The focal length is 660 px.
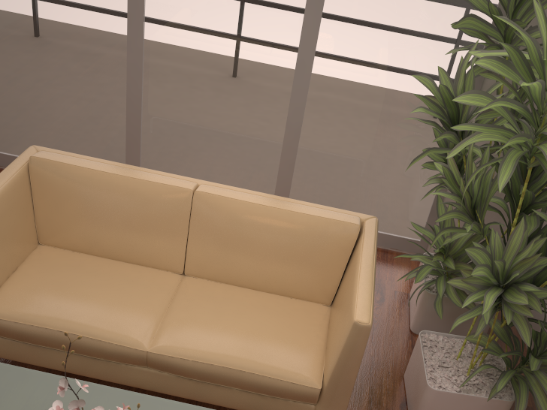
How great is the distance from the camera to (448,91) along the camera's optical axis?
119 inches

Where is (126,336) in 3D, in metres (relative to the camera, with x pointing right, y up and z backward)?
(-0.64, -0.56, -2.83)

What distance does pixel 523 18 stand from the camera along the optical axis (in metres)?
3.28

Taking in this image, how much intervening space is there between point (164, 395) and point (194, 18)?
2.17 m

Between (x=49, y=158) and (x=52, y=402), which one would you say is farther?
(x=49, y=158)

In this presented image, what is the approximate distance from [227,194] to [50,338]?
3.36 ft

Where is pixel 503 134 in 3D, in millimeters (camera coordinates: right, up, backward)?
(821, 248, -2401)

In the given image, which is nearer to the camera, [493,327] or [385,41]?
[493,327]

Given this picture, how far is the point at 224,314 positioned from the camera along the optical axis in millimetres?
3040

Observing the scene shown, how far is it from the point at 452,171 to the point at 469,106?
48 cm

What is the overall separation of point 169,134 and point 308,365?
2.09 m

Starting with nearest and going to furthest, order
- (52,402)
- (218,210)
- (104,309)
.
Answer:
1. (52,402)
2. (104,309)
3. (218,210)

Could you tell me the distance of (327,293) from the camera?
322 cm

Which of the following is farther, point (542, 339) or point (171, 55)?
point (171, 55)

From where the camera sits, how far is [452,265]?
326 cm

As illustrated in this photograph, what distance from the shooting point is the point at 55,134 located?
451 centimetres

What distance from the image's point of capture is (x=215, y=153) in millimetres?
4385

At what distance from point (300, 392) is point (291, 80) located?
6.62ft

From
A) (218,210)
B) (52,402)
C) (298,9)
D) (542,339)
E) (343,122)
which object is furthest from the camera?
(343,122)

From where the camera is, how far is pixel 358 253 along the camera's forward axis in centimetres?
300

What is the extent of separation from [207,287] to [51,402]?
42.9 inches

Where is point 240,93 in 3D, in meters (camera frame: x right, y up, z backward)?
(-0.20, 0.67, -4.16)

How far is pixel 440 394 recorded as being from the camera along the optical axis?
297 centimetres
